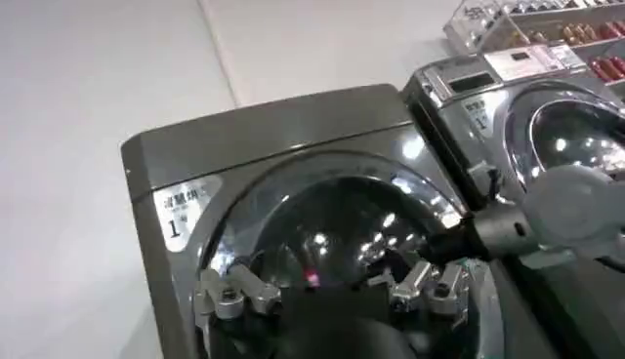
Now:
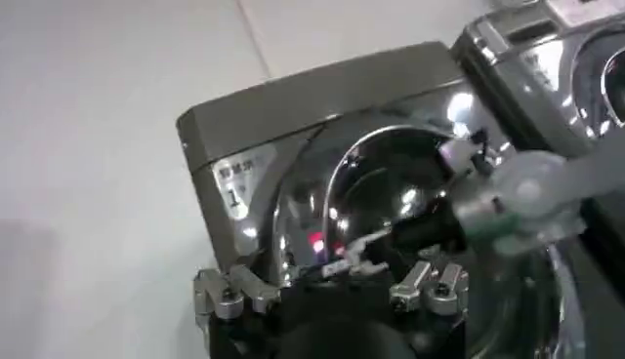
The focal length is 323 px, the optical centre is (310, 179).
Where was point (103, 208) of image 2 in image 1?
[41, 230]
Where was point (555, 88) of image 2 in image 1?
[490, 134]
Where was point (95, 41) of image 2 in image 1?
[52, 54]
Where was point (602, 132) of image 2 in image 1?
[534, 175]
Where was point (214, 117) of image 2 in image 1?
[161, 145]
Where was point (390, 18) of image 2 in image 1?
[355, 55]
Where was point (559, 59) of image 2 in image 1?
[494, 108]
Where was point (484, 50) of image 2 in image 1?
[431, 94]
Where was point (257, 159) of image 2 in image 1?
[201, 190]
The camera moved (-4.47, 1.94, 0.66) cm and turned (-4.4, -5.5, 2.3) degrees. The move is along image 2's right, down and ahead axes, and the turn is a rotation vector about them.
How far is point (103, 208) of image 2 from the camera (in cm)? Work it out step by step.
In image 1: (41, 230)
Lens distortion: small
Without the rotation = (41, 230) rotated by (4.4, 5.5, -2.3) degrees = (94, 211)
Disparity in x = 94 - 103 = -9 px, too small to triangulate
Estimated depth: about 146.1 cm
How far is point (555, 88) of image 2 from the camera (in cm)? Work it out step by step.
In image 1: (490, 134)
Lens distortion: small
Without the rotation = (490, 134) rotated by (4.4, 5.5, -2.3) degrees = (534, 96)
Disparity in x = 534 - 555 = -21 px
Pixels from centre = 534 - 310 = 224 px
Depth = (focal length * move right - pixels from centre * move ahead) / disparity = (323 * (-4.47) - 224 * 0.66) / (-21) = (-1443.81 - 147.84) / (-21) = -1591.65 / (-21) = 75.8 cm
